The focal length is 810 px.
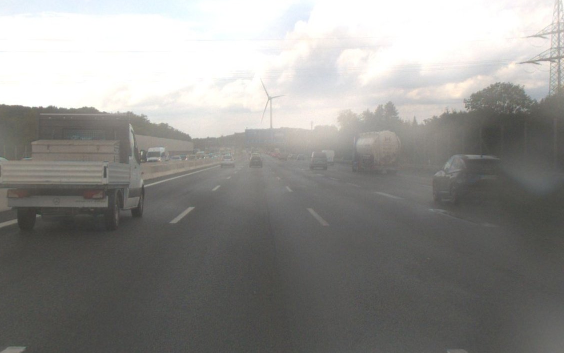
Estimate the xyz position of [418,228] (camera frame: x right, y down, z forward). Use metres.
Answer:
(3.02, 1.10, 18.00)

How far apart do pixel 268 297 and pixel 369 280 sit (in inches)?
73.2

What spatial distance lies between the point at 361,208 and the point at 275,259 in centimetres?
1317

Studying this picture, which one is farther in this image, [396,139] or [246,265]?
[396,139]

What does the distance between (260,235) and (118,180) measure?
119 inches

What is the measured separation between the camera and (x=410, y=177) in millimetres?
69979

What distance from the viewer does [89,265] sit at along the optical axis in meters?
11.5

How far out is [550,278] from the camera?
411 inches

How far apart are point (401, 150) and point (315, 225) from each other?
54714mm

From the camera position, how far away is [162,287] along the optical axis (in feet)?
31.8

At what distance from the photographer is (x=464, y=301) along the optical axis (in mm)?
8750

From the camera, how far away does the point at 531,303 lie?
8.73 meters

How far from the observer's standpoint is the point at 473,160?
81.3ft

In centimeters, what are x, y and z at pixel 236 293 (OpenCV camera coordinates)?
(-52, 126, 922)

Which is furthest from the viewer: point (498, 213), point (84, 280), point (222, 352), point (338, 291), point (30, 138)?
point (498, 213)

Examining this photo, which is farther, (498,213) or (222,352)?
(498,213)

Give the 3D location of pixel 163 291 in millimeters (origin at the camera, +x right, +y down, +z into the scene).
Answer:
(-1353, 1245, 9255)

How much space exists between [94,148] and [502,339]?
10.2 metres

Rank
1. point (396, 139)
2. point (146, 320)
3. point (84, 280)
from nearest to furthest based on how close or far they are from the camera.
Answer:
point (146, 320) < point (84, 280) < point (396, 139)

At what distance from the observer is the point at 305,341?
6868 mm

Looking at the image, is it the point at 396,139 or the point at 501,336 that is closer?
the point at 501,336

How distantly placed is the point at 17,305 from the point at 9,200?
568 centimetres

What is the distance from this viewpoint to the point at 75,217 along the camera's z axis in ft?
45.1
